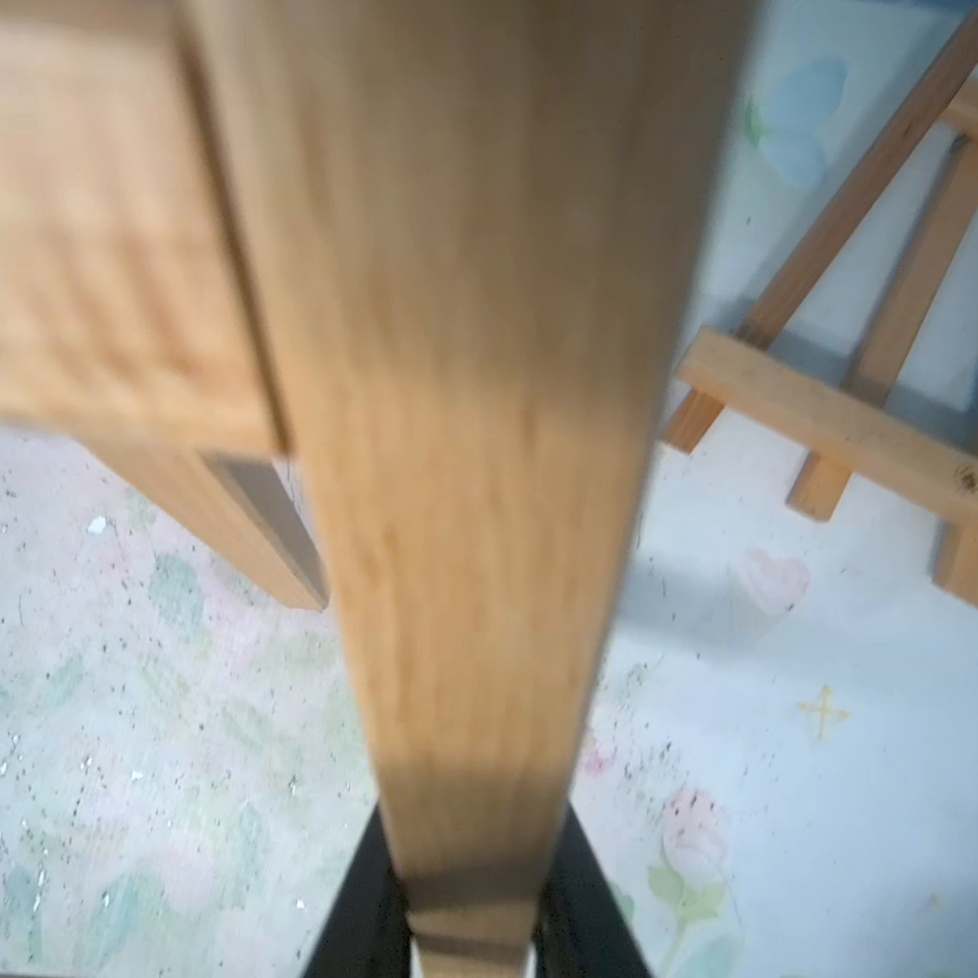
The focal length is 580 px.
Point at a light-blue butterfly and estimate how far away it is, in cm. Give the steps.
Pixel: (781, 121)
Edges: (779, 173), (801, 67)
Span in the image = √((801 - 779)² + (173 - 67)²) = 108 px
Actual span ≈ 6.7 cm
Depth = focal length × actual span / span in the image = 580 × 6.7 / 108 = 36.0 cm
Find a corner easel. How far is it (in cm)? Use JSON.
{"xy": [972, 485], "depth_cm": 27.4}
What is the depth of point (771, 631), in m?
0.318
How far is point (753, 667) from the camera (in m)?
0.316
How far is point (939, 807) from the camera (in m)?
0.301
